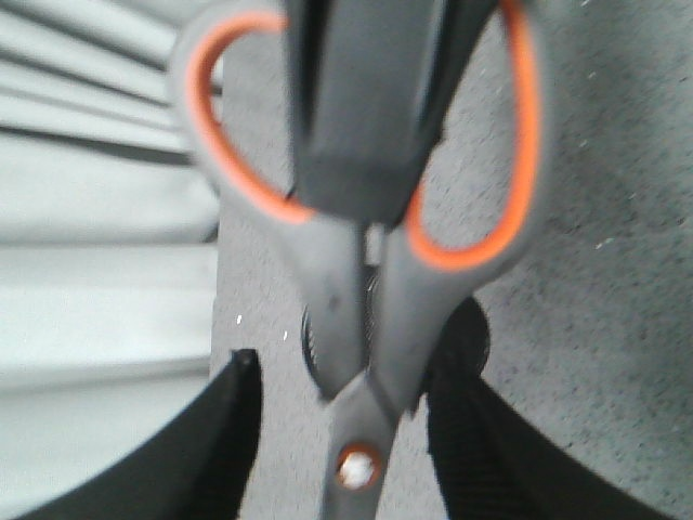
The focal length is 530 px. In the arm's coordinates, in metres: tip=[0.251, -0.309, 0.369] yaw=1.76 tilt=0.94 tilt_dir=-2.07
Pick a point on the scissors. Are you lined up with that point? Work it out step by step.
Scissors: pixel (357, 294)
Going straight down, the gripper lands at: (345, 390)
Gap right in the picture ≈ 0.012 m
Gap up in the picture ≈ 0.020 m
Picture right, in the arm's axes = (cos(yaw), sin(yaw)) = (cos(1.76), sin(1.76)) = (-0.188, 0.982)
Picture up, in the arm's axes = (-sin(yaw), cos(yaw)) = (-0.982, -0.188)
Move = gap right × picture right + gap up × picture up = 0.012 × (-0.188, 0.982) + 0.020 × (-0.982, -0.188) = (-0.022, 0.008) m
New position = tip + move = (0.251, -0.309) + (-0.022, 0.008) = (0.229, -0.301) m
Length of the move = √((-0.022)² + 0.008²) = 0.023 m
Lined up (within 0.02 m)? 0.023 ≥ 0.02, so no
